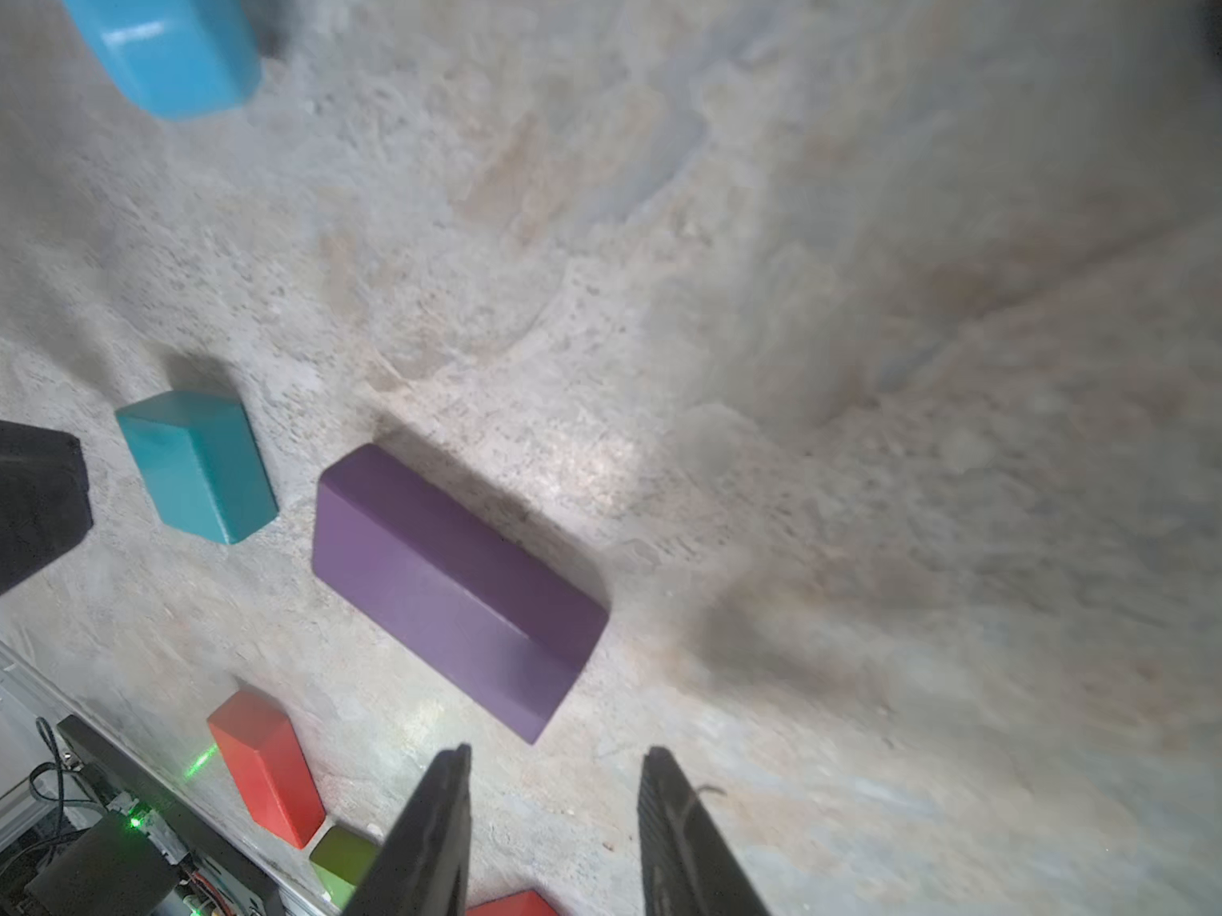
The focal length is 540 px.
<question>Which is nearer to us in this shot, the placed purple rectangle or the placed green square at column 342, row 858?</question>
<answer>That's the placed purple rectangle.</answer>
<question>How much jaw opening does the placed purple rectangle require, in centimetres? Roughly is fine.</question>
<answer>It measures about 3 centimetres.</answer>
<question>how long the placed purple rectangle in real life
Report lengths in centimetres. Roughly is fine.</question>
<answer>I'd guess 6 centimetres.</answer>
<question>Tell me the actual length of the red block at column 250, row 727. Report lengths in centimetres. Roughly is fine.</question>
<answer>About 7 centimetres, I think.</answer>
